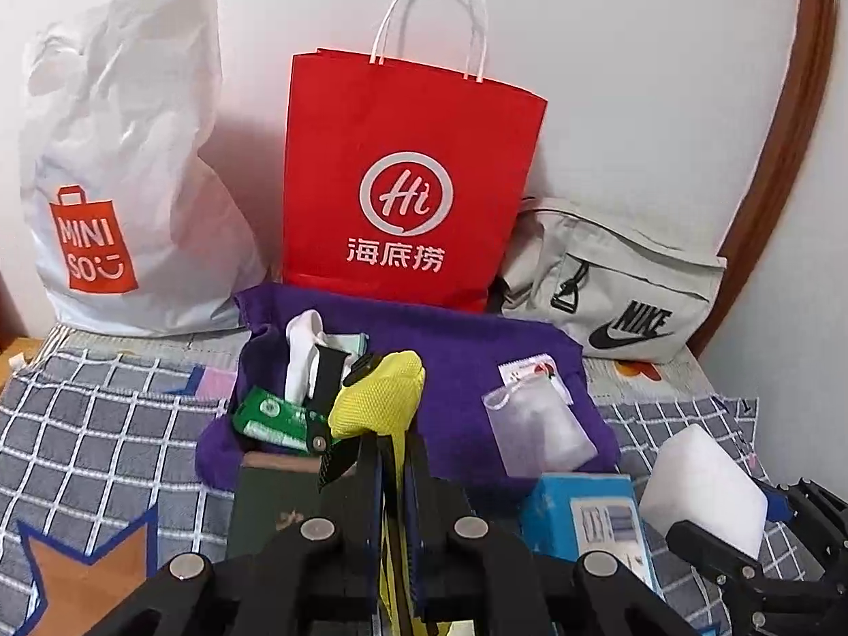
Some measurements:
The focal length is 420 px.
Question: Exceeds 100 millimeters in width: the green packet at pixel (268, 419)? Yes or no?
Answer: no

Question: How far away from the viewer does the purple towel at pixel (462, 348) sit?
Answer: 45.5 centimeters

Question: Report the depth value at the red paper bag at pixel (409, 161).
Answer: 34.8 centimeters

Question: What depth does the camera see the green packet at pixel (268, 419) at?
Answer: 32.8 centimeters

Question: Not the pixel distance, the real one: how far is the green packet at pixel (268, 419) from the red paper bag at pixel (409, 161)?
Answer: 25.2 centimeters

